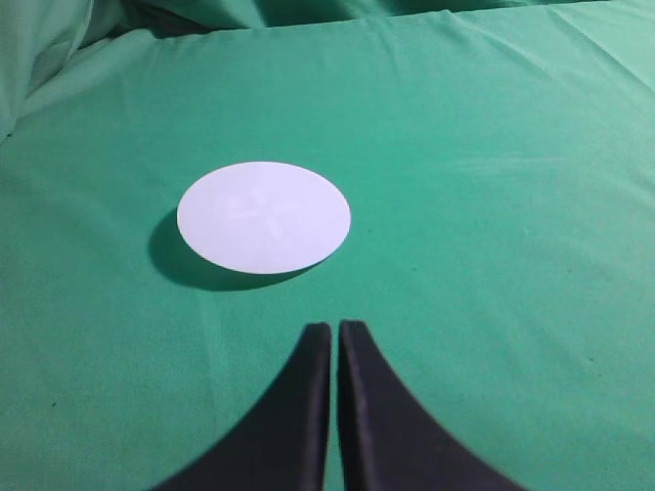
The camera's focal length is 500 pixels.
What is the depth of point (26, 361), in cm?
27.0
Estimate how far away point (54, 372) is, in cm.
26.5
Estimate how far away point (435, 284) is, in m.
0.301
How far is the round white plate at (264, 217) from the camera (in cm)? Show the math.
True size ≈ 11.8 cm
Edges: (177, 217), (351, 217)
Apparent size = 351 − 177 = 174 px
Distance from the camera = focal length × true size / apparent size = 500 × 11.8 / 174 = 33.9 cm
